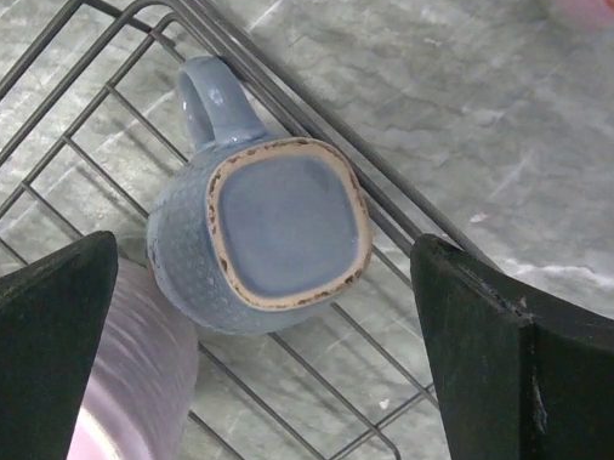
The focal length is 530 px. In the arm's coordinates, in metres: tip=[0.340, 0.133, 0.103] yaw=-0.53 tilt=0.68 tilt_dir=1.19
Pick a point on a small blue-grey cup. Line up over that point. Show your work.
Small blue-grey cup: pixel (257, 228)
Going straight down, the gripper lands at: (263, 244)
Gap right in the picture ≈ 0.002 m
Gap up in the picture ≈ 0.010 m
Picture right, in the arm's axes = (cos(yaw), sin(yaw)) = (cos(-0.53), sin(-0.53)) = (0.863, -0.506)
Picture up, in the arm's axes = (-sin(yaw), cos(yaw)) = (0.506, 0.863)
Move = gap right · picture right + gap up · picture up = 0.002 · (0.863, -0.506) + 0.010 · (0.506, 0.863) = (0.007, 0.008) m
Target = tip + move = (0.340, 0.133) + (0.007, 0.008) = (0.347, 0.141) m
Length of the move = √(0.007² + 0.008²) = 0.011 m
Lined up before moving (within 0.02 m)? 0.011 < 0.02, so yes
